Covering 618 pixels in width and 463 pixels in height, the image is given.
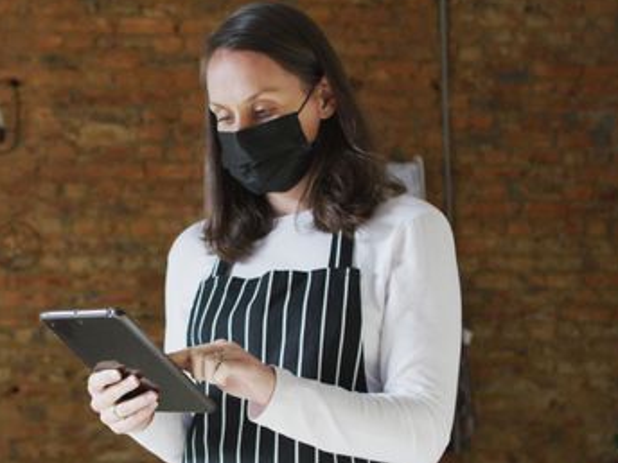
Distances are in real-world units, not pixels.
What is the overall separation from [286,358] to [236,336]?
0.08 meters

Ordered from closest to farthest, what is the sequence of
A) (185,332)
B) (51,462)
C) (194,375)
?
1. (194,375)
2. (185,332)
3. (51,462)

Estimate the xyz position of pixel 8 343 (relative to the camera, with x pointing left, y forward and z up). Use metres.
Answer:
(1.43, 6.20, -0.53)

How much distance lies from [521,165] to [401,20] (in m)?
0.96

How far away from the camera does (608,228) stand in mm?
6803

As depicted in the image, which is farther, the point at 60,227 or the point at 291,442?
the point at 60,227

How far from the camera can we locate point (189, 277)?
1.91 meters

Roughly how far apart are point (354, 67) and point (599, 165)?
137 cm

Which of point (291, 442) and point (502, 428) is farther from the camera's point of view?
point (502, 428)

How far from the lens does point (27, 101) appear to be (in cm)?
631

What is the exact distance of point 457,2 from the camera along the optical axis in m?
6.78

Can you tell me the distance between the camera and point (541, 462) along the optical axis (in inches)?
262

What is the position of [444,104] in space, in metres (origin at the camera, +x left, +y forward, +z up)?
(-0.68, 6.68, 0.64)

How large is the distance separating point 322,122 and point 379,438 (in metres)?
0.50

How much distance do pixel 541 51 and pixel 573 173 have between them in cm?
65

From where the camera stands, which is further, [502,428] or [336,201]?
[502,428]

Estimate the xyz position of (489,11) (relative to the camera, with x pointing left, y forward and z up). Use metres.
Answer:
(-0.92, 6.82, 1.12)

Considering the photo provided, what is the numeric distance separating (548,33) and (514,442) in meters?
2.10

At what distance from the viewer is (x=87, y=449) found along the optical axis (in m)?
6.19

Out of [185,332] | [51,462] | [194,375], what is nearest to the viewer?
[194,375]

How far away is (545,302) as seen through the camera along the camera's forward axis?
6.72m

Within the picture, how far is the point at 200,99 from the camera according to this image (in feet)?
21.2

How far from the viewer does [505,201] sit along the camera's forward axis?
6715 millimetres
